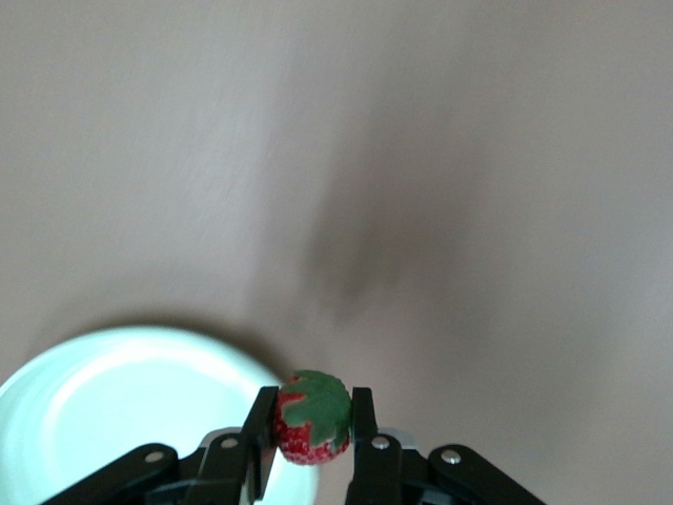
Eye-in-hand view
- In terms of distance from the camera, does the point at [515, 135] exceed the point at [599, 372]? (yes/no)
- No.
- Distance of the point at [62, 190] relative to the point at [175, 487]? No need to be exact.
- Approximately 19 centimetres.
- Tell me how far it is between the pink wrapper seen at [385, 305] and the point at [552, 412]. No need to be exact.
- No pink wrapper in view.
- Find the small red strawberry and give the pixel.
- [311, 428]
